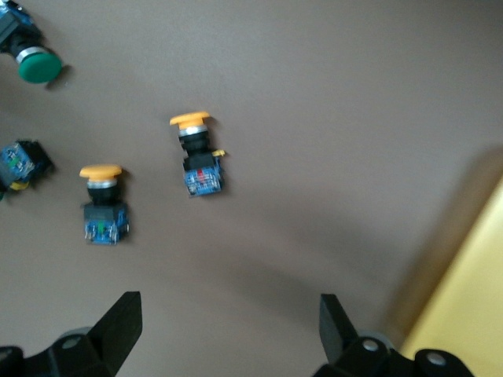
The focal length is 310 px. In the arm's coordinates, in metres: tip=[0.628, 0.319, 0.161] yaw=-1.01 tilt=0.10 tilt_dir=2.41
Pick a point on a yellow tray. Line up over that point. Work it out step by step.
Yellow tray: at (472, 303)
Spot straight below the gripper: (255, 224)
Gap right in the image ~ 0.228 m
Gap up in the image ~ -0.083 m
Image right, in the arm's axes = (cos(yaw), sin(yaw)) = (cos(-1.01), sin(-1.01)) = (0.532, -0.847)
Image up, in the arm's axes = (-sin(yaw), cos(yaw)) = (0.847, 0.532)
Move = gap right * image right + gap up * image up = 0.228 * (0.532, -0.847) + (-0.083) * (0.847, 0.532) = (0.051, -0.237) m
New position = tip + move = (0.628, 0.319) + (0.051, -0.237) = (0.679, 0.082) m
Distance to move = sqrt(0.051**2 + (-0.237)**2) = 0.242 m
Lined up before moving (within 0.02 m)? 0.242 >= 0.02, so no
